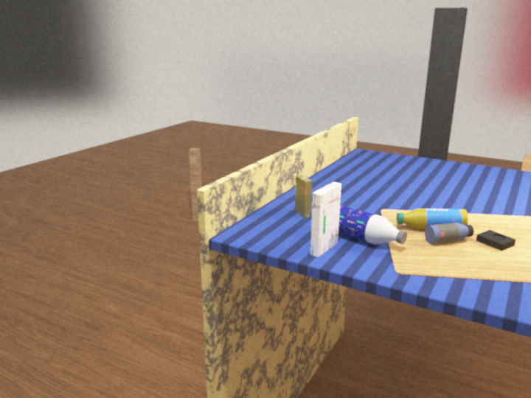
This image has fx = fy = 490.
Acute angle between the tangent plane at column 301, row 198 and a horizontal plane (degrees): 90
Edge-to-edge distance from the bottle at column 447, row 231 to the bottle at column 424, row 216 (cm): 1.5
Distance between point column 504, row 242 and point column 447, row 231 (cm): 13.2
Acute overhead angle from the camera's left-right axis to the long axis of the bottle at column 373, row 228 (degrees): 41
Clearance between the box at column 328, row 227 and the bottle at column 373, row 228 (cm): 2.3
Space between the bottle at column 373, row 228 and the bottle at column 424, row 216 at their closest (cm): 6.9
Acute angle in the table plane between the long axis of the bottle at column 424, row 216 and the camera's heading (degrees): 87
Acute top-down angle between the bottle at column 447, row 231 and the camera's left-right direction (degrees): 13
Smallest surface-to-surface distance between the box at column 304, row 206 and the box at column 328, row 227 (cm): 15.3
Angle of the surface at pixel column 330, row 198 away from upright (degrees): 0
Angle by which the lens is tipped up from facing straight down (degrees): 70
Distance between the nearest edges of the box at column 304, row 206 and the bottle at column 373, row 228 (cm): 8.2
